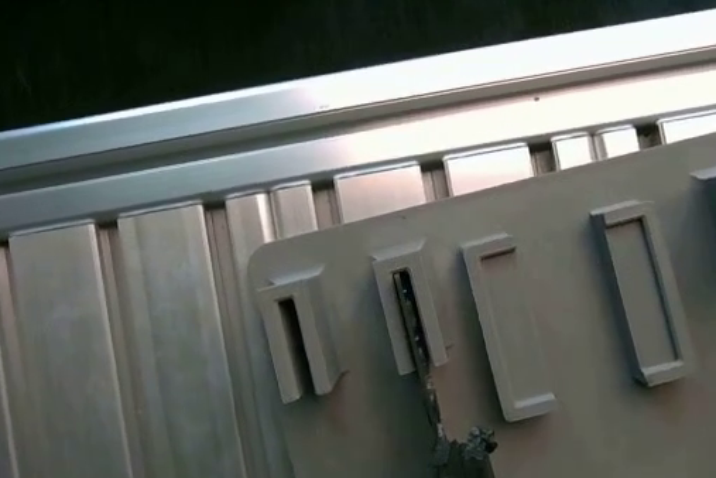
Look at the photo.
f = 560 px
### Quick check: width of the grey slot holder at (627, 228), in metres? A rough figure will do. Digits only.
0.02

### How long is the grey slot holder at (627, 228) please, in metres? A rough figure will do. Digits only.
0.06

